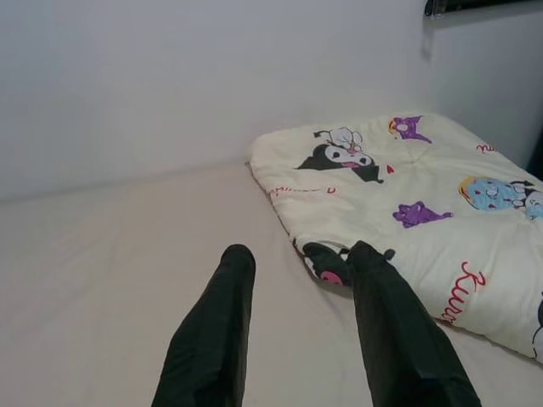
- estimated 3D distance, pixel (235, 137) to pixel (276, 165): 18.1 centimetres
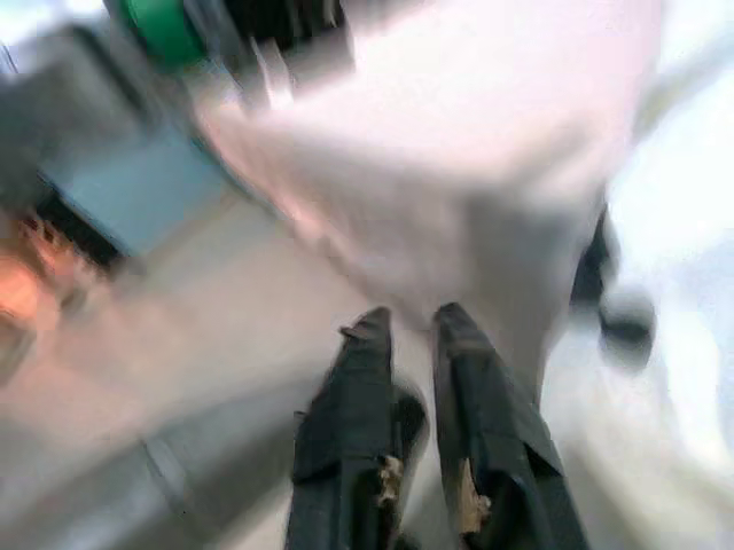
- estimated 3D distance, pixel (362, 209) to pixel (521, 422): 51.4 centimetres
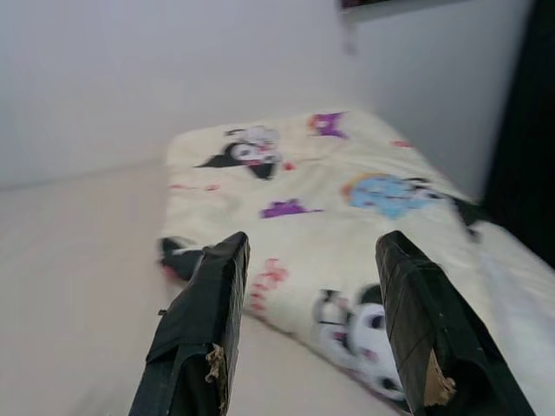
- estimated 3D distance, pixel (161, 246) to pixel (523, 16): 110.2 centimetres
